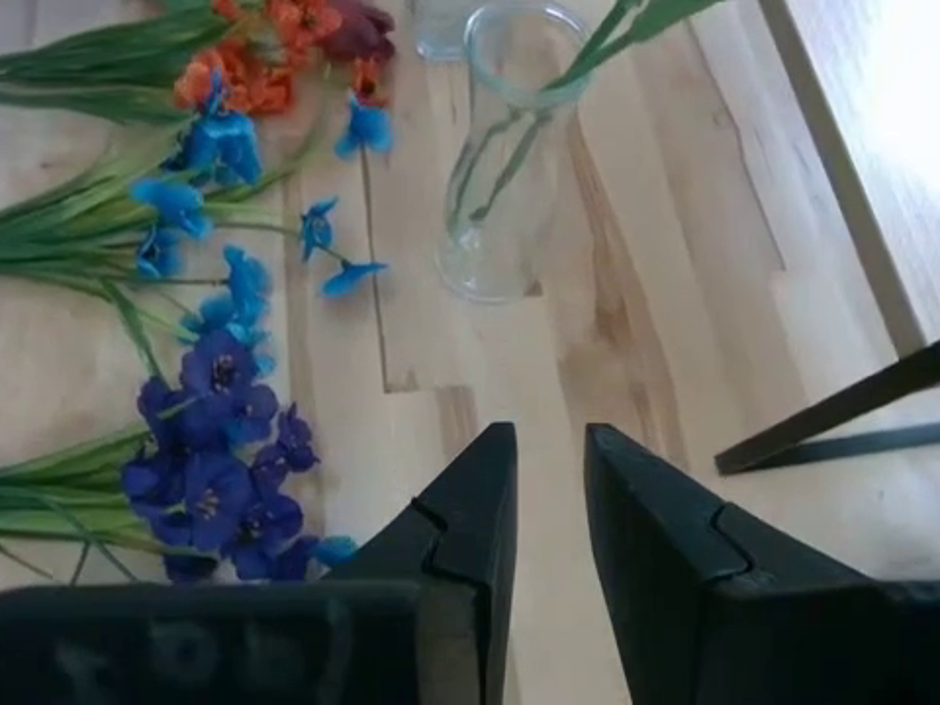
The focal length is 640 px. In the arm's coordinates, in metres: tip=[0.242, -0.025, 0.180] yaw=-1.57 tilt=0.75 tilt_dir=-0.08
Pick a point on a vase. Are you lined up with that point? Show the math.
Vase: at (521, 36)
Going straight down, the gripper lands at: (491, 550)
Error right in the image ≈ 0.000 m
Error up in the image ≈ 0.163 m
Image right, in the arm's axes = (cos(yaw), sin(yaw)) = (cos(-1.57), sin(-1.57)) = (0.001, -1.000)
Image up, in the arm's axes = (-sin(yaw), cos(yaw)) = (1.000, 0.001)
Move = error right * image right + error up * image up = 0.000 * (0.001, -1.000) + 0.163 * (1.000, 0.001) = (0.163, 0.000) m
Goal = tip + move = (0.242, -0.025) + (0.163, 0.000) = (0.405, -0.025) m
Length of the move = sqrt(0.163^2 + 0.000^2) = 0.163 m
Lined up (within 0.02 m)? 0.163 >= 0.02, so no
